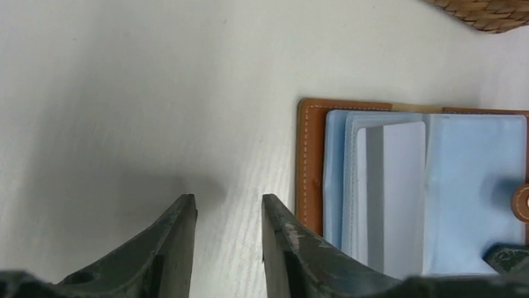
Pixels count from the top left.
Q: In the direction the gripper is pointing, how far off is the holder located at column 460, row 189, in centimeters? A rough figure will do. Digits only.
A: 4
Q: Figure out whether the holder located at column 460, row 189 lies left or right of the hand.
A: right
